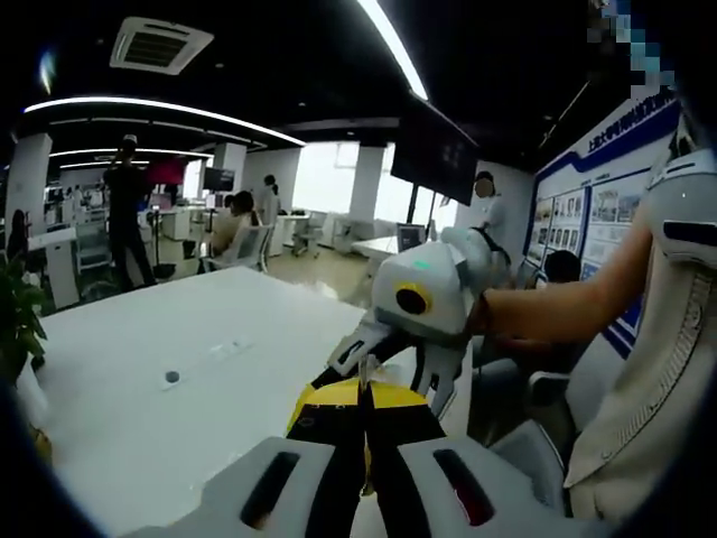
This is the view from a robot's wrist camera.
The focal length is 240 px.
Which one is more distant from the lens: the spot at (x=294, y=243) or the spot at (x=335, y=390)?
A: the spot at (x=294, y=243)
B: the spot at (x=335, y=390)
-> A
Please tell me the depth of the spot at (x=416, y=318) as seen from the camera.
A: 16.8 cm
B: 34.8 cm
-> A
Give me the range from the camera to the spot at (x=392, y=326).
A: 69.6 cm
B: 19.1 cm
C: 36.5 cm
-> B
What's the distance to the spot at (x=271, y=126) from the camera position?
A: 907.4 cm
B: 4142.8 cm
C: 1938.9 cm
D: 424.7 cm
-> D
Quick one: the spot at (x=478, y=374) or the spot at (x=400, y=294), which is farther out from the camera?
A: the spot at (x=478, y=374)
B: the spot at (x=400, y=294)
-> A
How distant is the spot at (x=294, y=243) from the spot at (x=400, y=294)?
A: 947.4 cm
B: 250.7 cm
C: 129.0 cm
D: 487.3 cm
-> D
